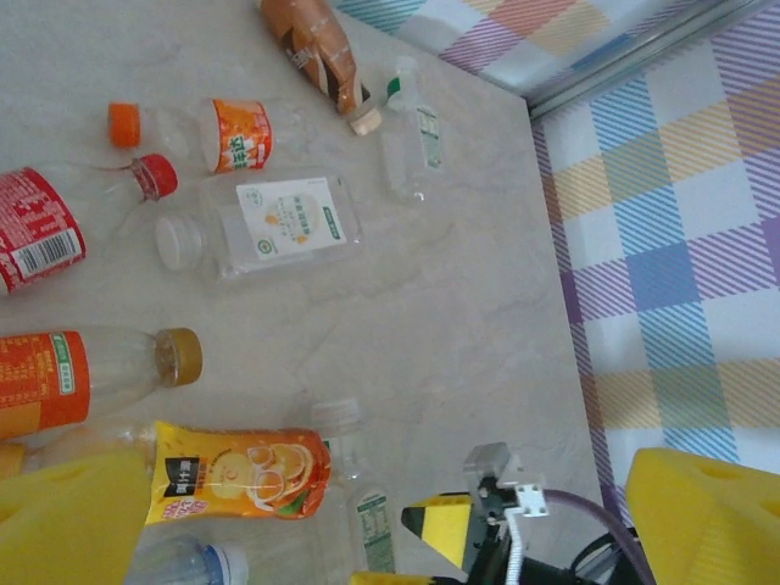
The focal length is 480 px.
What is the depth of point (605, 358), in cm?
76.9
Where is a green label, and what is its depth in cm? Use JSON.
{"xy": [57, 340], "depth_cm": 26.5}
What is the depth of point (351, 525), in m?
0.360
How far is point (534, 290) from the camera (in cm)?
69.3
